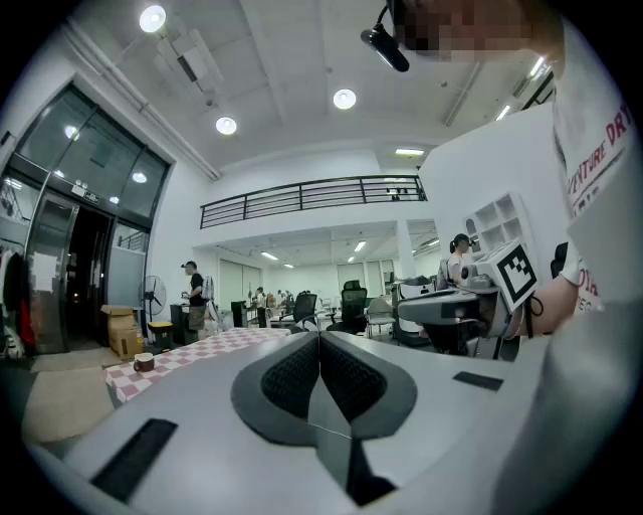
pixel (379,331) camera depth ... 2.91 m
dist pixel (334,142) to pixel (286,277) ... 5.21 m
extra depth of pixel (286,277) over pixel (306,118) ... 3.00 m
Distance (pixel (270,143), pixel (306,118)) ... 1.28 m
pixel (270,143) observed depth ... 3.78 m
camera-to-pixel (334,142) distance ... 3.76 m
